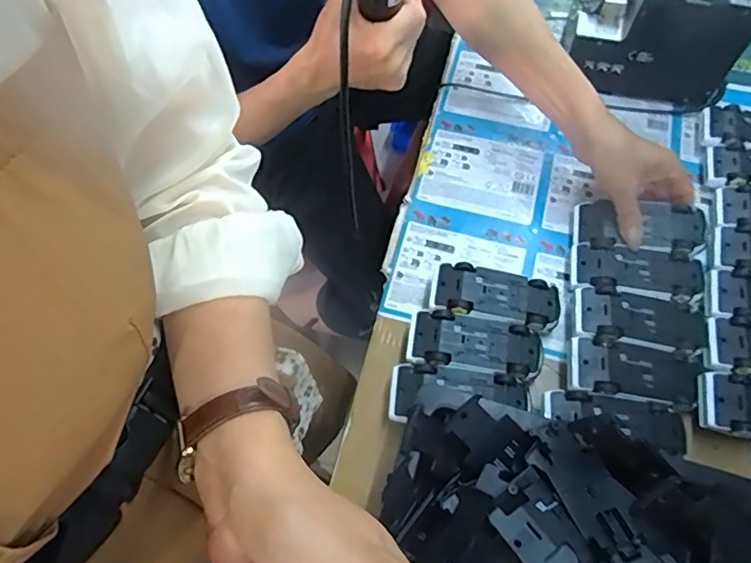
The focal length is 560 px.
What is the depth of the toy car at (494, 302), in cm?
57.0
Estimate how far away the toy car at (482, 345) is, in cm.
55.0
